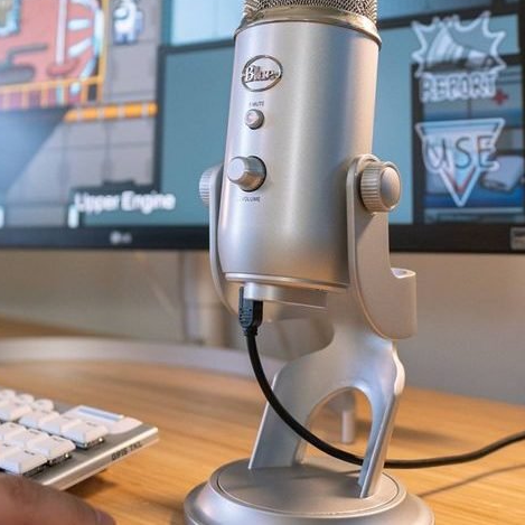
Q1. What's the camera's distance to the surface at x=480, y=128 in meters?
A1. roughly 0.762 m

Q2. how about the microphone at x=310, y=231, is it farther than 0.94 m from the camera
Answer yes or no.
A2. no

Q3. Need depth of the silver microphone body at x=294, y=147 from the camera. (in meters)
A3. roughly 0.567 m

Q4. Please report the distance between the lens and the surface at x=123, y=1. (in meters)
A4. roughly 0.961 m

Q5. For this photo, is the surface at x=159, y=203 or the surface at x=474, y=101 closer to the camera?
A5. the surface at x=474, y=101

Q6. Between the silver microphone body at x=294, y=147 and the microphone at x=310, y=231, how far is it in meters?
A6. roughly 0.040 m

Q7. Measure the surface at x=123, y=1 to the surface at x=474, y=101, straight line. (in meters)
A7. roughly 0.314 m

